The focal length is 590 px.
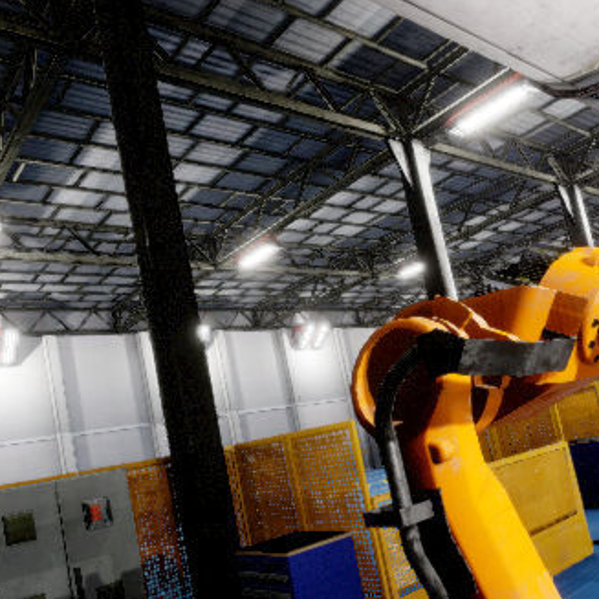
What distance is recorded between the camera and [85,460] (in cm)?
2131

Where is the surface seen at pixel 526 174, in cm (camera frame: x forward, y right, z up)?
(1702, 592, 310)

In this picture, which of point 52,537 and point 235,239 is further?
point 235,239

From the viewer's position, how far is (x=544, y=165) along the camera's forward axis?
768 inches

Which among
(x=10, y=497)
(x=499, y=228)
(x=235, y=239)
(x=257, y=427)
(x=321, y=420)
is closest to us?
(x=10, y=497)

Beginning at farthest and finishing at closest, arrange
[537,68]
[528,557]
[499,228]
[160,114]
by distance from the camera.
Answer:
[499,228] → [160,114] → [537,68] → [528,557]

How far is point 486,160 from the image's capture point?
15774mm

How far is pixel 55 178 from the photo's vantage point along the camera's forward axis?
13.8 meters

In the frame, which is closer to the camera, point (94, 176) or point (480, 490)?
point (480, 490)

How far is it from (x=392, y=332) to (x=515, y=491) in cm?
626

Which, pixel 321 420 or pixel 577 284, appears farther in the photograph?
pixel 321 420

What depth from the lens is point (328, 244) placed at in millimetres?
22579

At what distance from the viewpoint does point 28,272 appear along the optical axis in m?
18.6

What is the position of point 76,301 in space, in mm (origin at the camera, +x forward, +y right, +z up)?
(22329, -8755, -172)

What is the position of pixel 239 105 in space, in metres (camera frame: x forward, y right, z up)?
(12.85, -1.33, 3.88)

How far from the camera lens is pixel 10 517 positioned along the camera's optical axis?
4336 mm

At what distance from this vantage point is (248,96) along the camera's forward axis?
10563 mm

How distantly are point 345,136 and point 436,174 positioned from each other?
4798mm

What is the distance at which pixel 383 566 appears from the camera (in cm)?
525

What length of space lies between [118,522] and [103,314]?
20224 mm

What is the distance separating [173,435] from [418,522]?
16.1 ft

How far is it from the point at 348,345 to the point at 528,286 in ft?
105

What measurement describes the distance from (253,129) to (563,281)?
1287 centimetres
